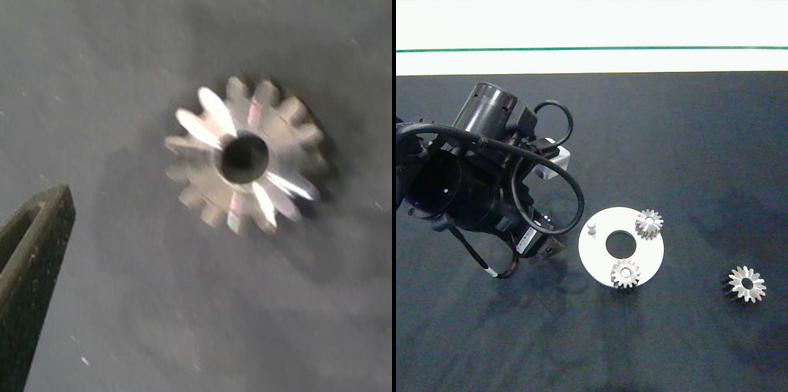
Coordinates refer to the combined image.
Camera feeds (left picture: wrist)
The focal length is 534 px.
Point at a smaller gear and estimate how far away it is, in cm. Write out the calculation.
Location: (243, 156)
Opposite edges: (176, 154), (320, 154)
Span in the image = 320 - 176 = 144 px
Real span: about 4.0 cm
Depth = focal length * real span / span in the image = 534 * 4.0 / 144 = 14.8 cm
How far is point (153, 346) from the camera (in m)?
0.20
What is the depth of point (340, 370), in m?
0.20
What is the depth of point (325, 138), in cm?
16.9
